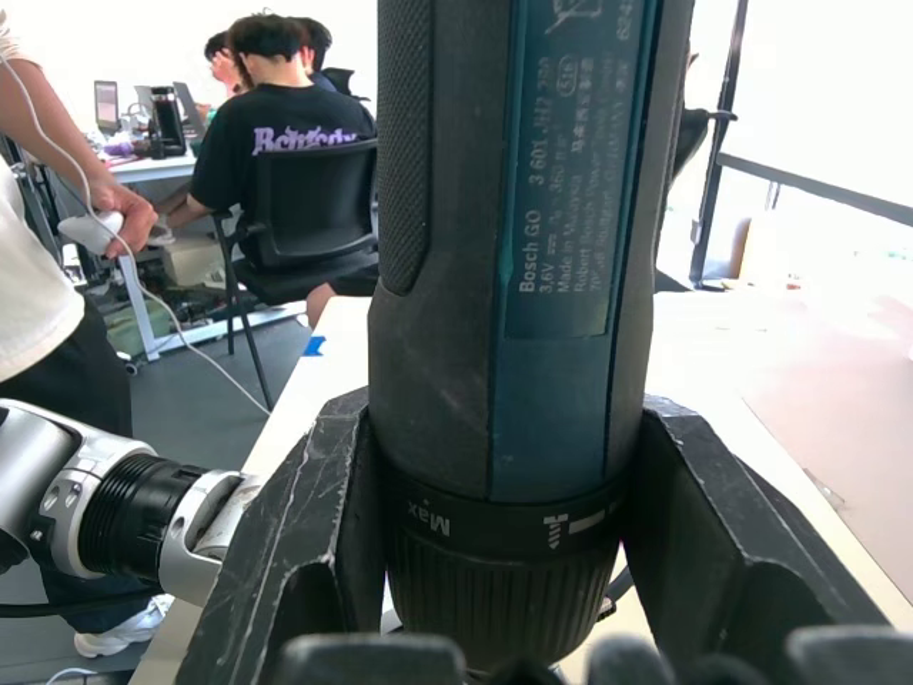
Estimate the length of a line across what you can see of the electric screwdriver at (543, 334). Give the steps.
Real size: about 3.5 cm
Edges: (368, 329), (649, 338)
Size in the image = sqrt((649 - 368)^2 + (338 - 329)^2) = 281 px
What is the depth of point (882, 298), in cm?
67.5
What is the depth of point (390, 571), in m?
0.088
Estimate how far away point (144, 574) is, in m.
0.241
